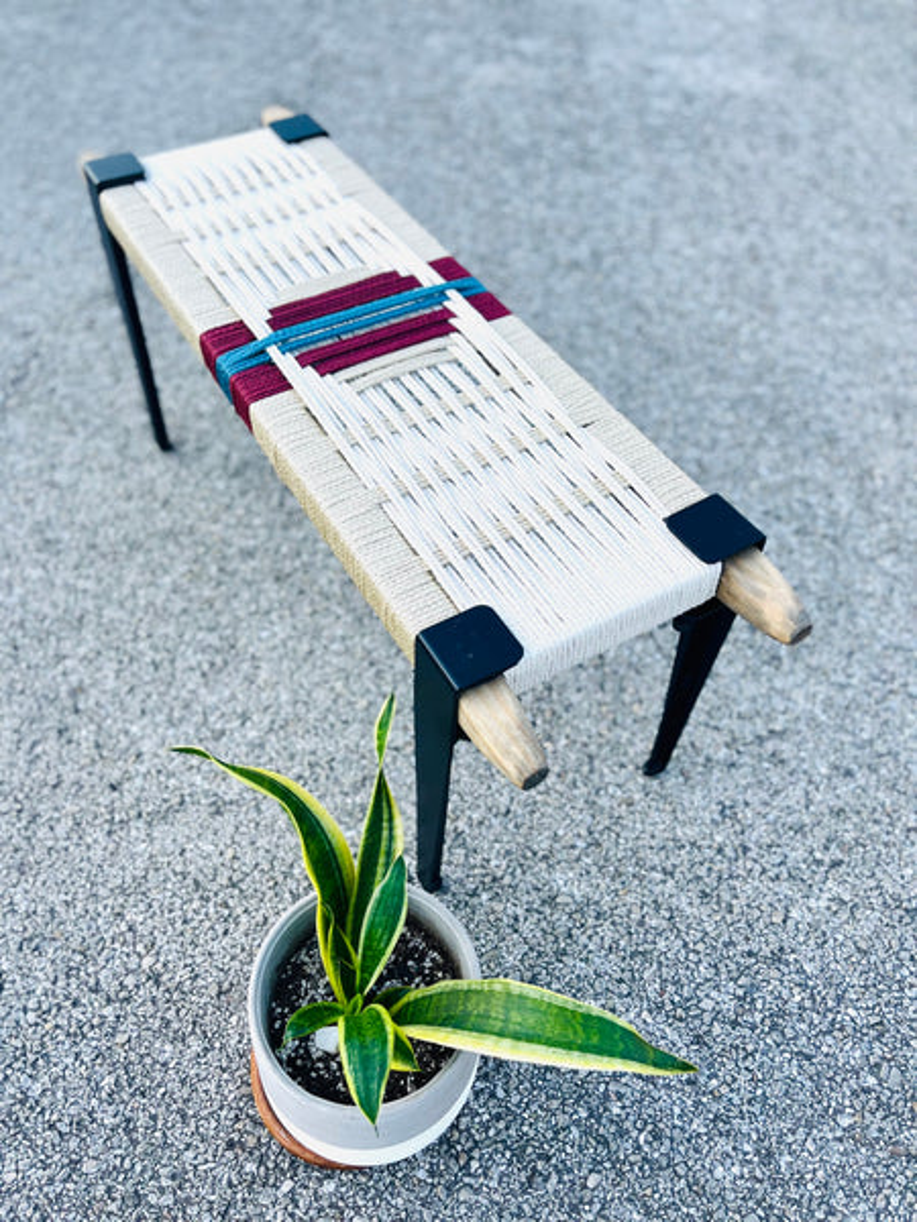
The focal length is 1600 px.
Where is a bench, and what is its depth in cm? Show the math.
Location: (426, 440)
Opposite edges: (127, 153), (683, 728)
Span in the image = sqrt((683 - 127)^2 + (728 - 153)^2) = 800 px
Physical span ≈ 83.5 cm
Distance from the camera = focal length * physical span / span in the image = 1600 * 83.5 / 800 = 167.0 cm
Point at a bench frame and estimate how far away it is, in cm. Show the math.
Location: (481, 628)
Opposite edges: (84, 170), (677, 738)
Span in the image = sqrt((677 - 84)^2 + (738 - 170)^2) = 821 px
Physical span ≈ 80.7 cm
Distance from the camera = focal length * physical span / span in the image = 1600 * 80.7 / 821 = 157.3 cm
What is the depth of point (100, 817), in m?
1.849
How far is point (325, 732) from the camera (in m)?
1.945
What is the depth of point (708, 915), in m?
1.786
